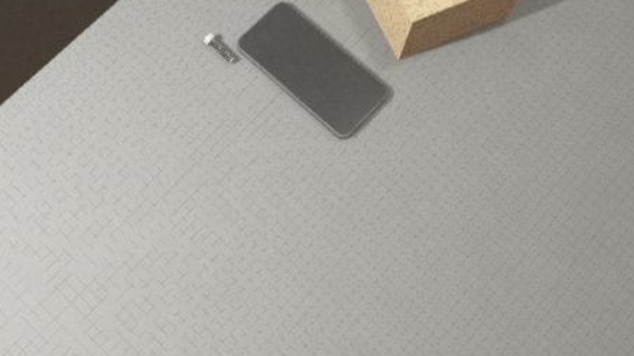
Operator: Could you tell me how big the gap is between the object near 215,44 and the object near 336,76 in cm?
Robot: 0.9
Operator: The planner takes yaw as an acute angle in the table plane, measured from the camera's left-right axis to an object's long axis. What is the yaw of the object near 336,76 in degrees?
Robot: 42
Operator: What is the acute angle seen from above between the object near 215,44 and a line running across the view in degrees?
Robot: 46
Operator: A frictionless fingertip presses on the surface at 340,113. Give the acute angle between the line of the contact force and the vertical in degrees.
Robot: 0
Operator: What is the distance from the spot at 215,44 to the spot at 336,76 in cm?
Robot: 12.1
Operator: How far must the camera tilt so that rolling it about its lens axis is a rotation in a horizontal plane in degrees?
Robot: 17
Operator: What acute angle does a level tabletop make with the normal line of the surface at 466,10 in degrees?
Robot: 0
